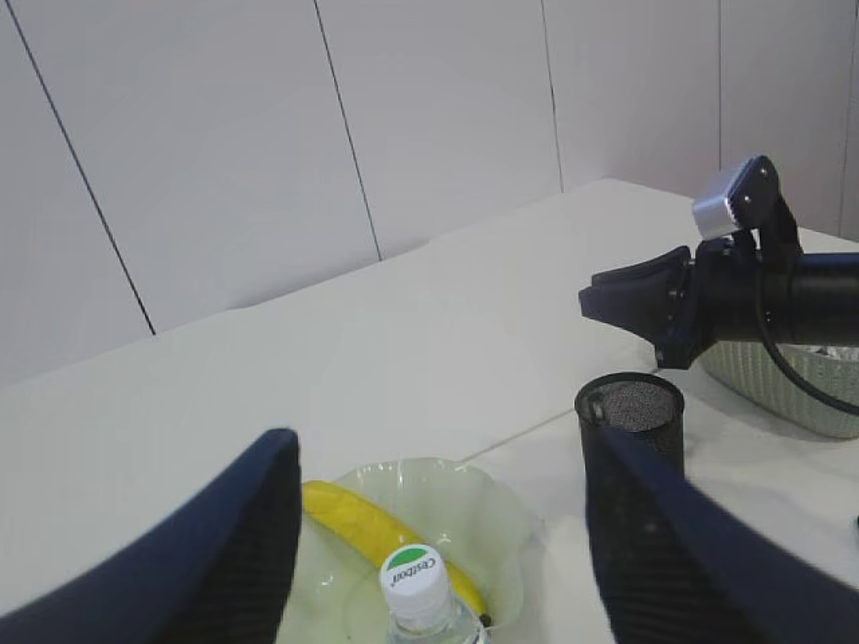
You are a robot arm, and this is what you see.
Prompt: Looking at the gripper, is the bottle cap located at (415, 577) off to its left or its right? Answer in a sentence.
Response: Horizontally, the bottle cap located at (415, 577) is offset from the gripper to the left.

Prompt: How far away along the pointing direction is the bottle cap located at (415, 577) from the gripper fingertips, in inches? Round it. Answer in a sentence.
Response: The forward distance from the fingertips along the gripper's pointing direction to the bottle cap located at (415, 577) is 6 in.

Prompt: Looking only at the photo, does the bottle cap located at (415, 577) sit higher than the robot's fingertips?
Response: No.

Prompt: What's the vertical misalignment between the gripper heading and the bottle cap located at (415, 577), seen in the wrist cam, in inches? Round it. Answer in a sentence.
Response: Aligning the fingers with the bottle cap located at (415, 577), as seen in the wrist camera, takes a vertical move of 6 in down.

